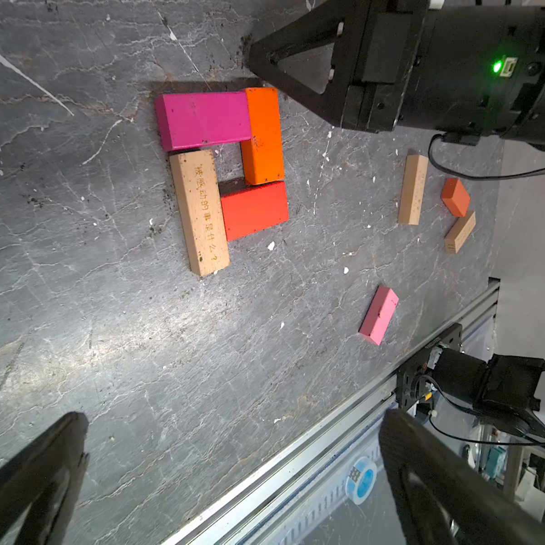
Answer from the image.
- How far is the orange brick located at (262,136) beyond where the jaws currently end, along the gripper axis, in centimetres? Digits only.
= 16.9
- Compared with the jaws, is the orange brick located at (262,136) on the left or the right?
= right
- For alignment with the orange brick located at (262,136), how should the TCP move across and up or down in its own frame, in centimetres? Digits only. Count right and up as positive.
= 2.0, 6.4
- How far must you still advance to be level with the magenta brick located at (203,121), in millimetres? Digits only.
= 143
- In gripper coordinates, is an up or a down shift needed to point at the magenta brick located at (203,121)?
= up
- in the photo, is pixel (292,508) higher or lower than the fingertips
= lower
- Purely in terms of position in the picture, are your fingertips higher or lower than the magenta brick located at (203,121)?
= lower
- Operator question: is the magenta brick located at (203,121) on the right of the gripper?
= no
